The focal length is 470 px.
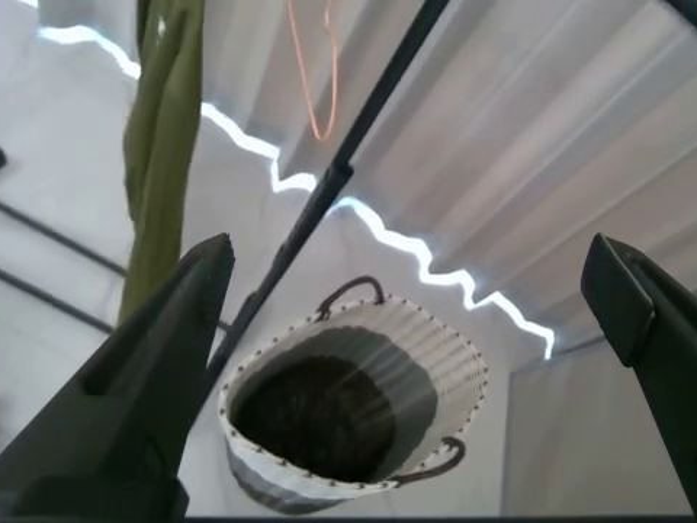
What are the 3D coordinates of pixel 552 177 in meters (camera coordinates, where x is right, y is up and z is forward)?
(0.563, 0.231, 1.267)

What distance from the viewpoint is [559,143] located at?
3.904 ft

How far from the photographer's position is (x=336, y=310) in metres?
0.855

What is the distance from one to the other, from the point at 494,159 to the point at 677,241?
570mm

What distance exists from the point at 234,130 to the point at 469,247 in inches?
34.12

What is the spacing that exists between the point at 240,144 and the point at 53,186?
552 millimetres

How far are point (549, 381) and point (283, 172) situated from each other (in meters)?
1.075

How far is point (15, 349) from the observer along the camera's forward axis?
1.010 m

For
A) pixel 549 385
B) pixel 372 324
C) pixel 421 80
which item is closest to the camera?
pixel 372 324

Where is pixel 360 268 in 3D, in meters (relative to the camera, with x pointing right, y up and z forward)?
(0.042, -0.021, 1.517)

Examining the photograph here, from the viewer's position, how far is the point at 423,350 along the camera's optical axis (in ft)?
3.362

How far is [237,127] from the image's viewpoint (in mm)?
1562

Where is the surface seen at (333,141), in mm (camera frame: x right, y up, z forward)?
(-44, 361, 1426)

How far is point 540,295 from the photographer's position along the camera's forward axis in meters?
1.601

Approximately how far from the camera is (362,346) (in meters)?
1.077

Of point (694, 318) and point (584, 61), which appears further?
point (584, 61)

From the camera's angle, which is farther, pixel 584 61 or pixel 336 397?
pixel 336 397

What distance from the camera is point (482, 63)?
1.124 meters

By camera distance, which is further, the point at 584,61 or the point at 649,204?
the point at 649,204

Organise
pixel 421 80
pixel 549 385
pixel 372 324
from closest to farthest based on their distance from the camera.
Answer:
pixel 372 324
pixel 421 80
pixel 549 385

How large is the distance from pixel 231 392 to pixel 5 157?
91.2 centimetres

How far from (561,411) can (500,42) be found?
101.6cm

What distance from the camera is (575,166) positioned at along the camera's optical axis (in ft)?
3.999
